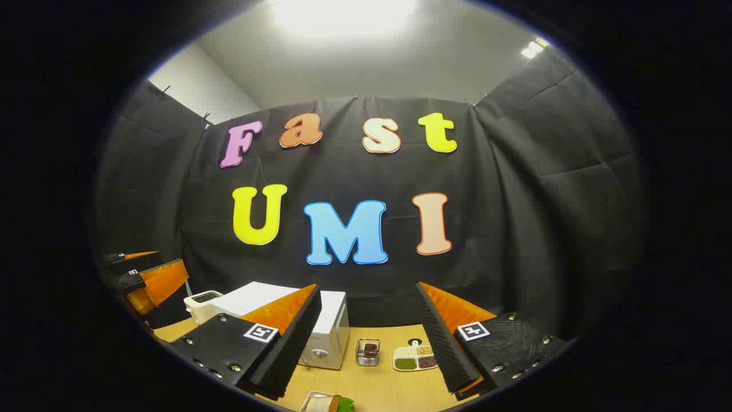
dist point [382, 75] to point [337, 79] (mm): 500
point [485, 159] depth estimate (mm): 736
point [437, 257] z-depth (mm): 705
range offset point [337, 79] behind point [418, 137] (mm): 731
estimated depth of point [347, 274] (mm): 683
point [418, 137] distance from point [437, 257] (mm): 632
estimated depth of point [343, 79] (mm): 1532
